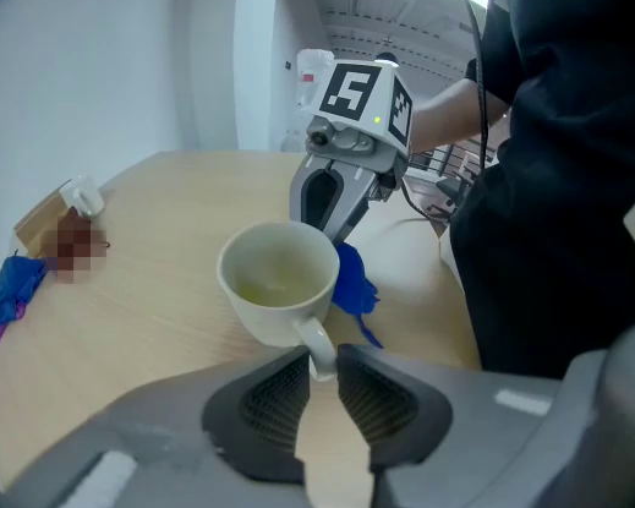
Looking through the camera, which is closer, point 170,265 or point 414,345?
point 414,345

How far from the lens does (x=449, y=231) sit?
0.274 meters

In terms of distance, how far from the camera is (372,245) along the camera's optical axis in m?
0.278

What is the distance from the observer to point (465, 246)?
0.225 meters

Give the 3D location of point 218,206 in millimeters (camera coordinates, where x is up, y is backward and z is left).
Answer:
(90, -318, 187)

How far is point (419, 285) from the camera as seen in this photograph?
23.1cm

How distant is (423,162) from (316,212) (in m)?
3.042

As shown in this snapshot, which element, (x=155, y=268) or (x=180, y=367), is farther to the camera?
(x=155, y=268)

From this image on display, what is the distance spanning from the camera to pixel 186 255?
0.757 ft

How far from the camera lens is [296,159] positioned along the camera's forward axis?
50.8 centimetres

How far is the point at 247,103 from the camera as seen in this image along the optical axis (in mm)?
807

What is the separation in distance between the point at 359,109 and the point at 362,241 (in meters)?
0.188

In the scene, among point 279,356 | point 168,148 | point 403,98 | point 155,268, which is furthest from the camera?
point 168,148

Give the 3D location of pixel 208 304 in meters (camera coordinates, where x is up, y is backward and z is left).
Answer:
(-0.057, -0.186, 0.122)

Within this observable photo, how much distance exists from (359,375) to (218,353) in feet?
0.450

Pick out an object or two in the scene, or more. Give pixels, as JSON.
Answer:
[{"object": "white mug", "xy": [278, 278]}]

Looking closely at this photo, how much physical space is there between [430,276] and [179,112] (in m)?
1.155

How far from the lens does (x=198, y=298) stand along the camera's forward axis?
0.622ft
